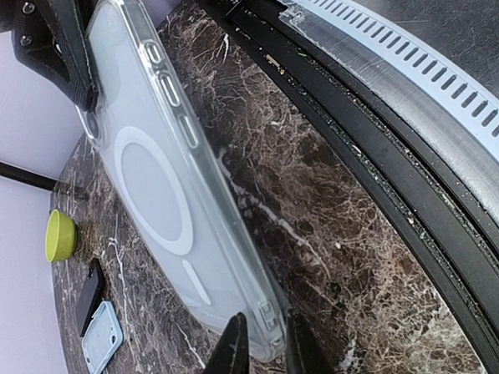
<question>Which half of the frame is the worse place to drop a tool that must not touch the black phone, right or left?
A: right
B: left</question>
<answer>B</answer>
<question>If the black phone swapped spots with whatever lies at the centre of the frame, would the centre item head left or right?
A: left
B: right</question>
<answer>A</answer>
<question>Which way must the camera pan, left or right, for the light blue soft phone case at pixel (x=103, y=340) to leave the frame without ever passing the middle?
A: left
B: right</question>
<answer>B</answer>
